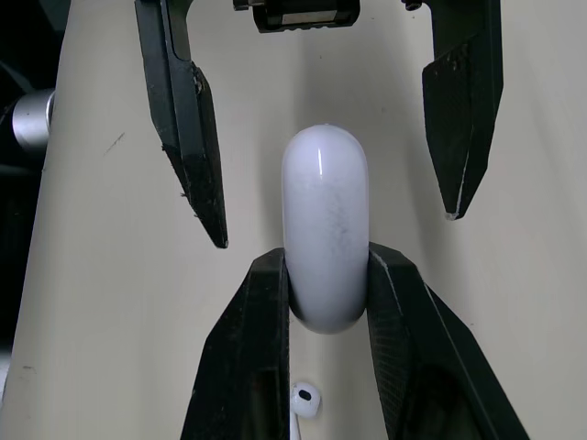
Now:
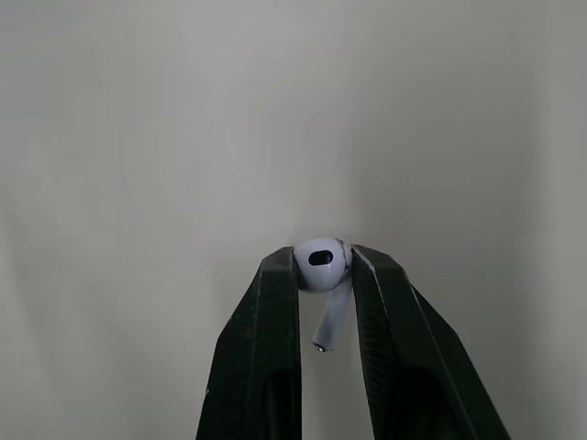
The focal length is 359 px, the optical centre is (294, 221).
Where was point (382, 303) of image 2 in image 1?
on the gripper
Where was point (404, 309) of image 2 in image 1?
on the gripper
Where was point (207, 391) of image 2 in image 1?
on the gripper
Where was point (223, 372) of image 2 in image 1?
on the gripper
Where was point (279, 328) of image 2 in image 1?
on the gripper
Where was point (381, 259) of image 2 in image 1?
on the gripper
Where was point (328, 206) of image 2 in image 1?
out of view
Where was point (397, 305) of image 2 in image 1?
on the gripper
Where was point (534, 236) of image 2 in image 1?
out of view
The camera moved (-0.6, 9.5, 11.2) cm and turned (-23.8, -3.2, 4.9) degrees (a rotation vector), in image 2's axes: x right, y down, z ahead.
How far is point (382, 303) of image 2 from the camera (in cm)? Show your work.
Same point in image 1: it moves with the camera, so can't triangulate
Depth: about 7.0 cm
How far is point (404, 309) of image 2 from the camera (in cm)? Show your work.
Same point in image 1: it moves with the camera, so can't triangulate
Depth: about 6.8 cm
